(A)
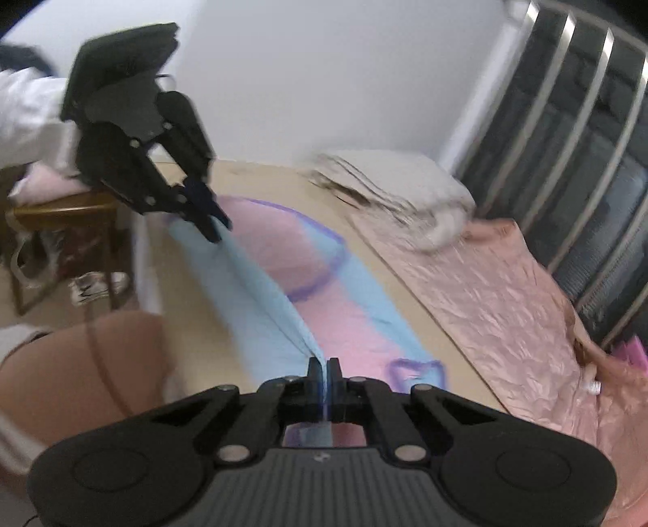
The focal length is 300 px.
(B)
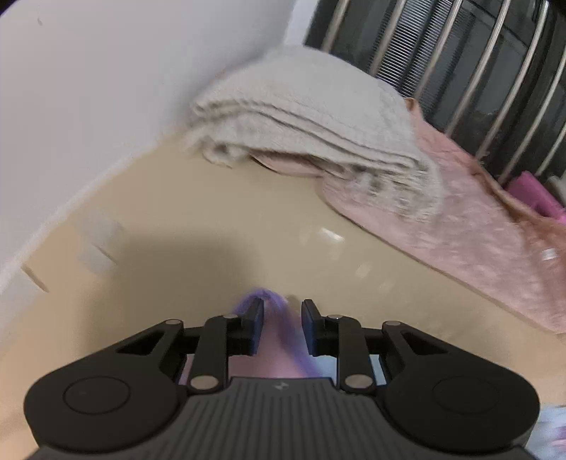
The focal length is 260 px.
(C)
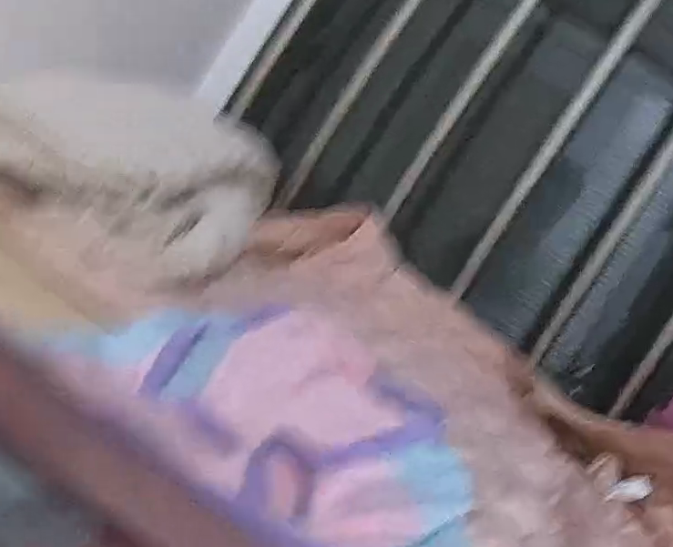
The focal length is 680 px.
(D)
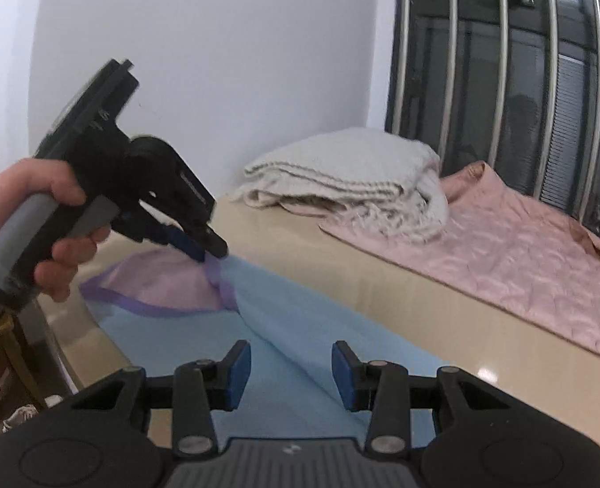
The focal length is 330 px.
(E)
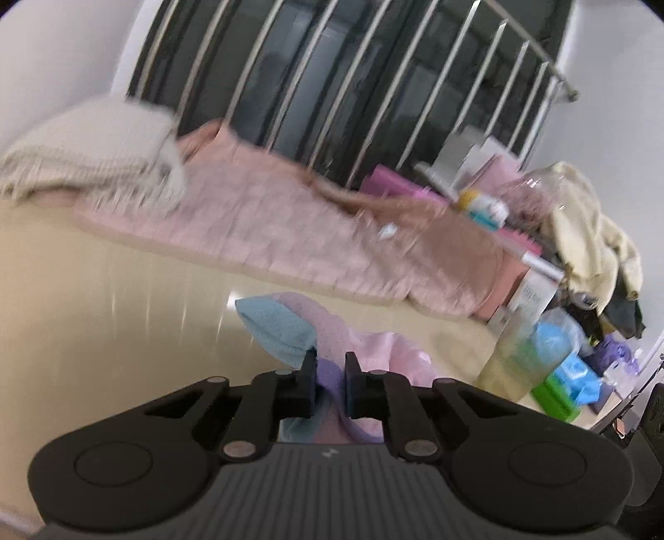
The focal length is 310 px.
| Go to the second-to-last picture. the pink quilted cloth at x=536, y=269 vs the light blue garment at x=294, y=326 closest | The light blue garment. |
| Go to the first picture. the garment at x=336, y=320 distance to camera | 30.0 centimeters. |
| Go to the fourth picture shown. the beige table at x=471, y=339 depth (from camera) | 24.5 centimeters. |
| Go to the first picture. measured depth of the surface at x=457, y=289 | 46.3 centimeters. |
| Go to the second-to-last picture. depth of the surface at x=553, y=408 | 16.5 centimeters. |
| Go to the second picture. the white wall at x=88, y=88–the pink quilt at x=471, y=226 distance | 53.6 centimeters. |
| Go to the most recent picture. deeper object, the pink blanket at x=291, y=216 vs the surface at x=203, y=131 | The surface at x=203, y=131. |
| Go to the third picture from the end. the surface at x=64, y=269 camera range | 44.9 centimeters. |
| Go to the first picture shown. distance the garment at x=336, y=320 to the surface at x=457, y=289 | 26.5 centimeters. |
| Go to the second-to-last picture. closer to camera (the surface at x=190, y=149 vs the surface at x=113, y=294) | The surface at x=113, y=294. |
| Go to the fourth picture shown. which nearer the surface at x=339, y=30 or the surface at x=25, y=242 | The surface at x=25, y=242. |
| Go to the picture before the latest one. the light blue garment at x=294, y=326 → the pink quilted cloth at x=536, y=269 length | 38.5 centimeters. |
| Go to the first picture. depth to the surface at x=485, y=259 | 66.1 centimeters. |
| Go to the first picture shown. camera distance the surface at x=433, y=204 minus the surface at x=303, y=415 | 43.6 centimeters. |
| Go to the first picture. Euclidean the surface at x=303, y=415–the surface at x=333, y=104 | 70.2 centimeters. |
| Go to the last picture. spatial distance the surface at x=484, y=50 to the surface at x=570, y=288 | 84.6 centimeters. |
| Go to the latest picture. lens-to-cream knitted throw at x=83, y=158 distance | 30.4 centimeters. |
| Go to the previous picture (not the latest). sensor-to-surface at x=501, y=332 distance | 25.6 centimeters. |
